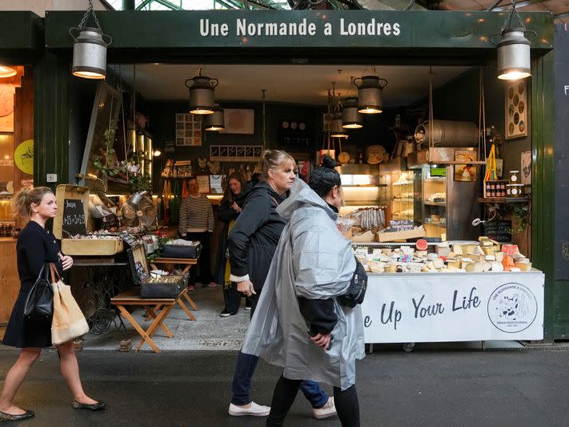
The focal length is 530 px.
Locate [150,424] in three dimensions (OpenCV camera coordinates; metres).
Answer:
(-0.95, 1.50, 3.76)

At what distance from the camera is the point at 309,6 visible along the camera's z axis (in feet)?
19.3

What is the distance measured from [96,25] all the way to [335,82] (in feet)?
16.7

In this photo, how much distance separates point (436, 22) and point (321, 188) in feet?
11.0

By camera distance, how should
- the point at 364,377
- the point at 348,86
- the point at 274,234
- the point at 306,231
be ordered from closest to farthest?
the point at 306,231 → the point at 274,234 → the point at 364,377 → the point at 348,86

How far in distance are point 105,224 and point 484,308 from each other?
438 cm

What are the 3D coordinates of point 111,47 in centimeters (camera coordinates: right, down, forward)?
(-183, -175, 558)

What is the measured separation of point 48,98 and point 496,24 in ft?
16.0

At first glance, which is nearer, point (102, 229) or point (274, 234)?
point (274, 234)

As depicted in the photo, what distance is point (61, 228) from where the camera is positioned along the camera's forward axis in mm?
5500

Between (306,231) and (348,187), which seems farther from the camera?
(348,187)

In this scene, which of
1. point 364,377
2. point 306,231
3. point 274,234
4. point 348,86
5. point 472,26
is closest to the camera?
point 306,231

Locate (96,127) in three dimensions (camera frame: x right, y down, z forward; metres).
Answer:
(-2.25, -1.03, 6.33)

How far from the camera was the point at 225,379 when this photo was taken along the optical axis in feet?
15.3

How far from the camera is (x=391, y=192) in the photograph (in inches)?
424

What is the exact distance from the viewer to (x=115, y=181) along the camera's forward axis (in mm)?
7539

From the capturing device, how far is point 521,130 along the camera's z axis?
6050 mm

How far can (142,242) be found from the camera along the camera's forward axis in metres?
6.29

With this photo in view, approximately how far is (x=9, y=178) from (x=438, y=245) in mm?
5540

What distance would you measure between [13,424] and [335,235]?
2.69 m

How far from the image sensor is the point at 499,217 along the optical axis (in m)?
6.58

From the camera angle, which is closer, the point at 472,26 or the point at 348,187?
the point at 472,26

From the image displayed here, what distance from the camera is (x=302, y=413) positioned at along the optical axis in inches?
155
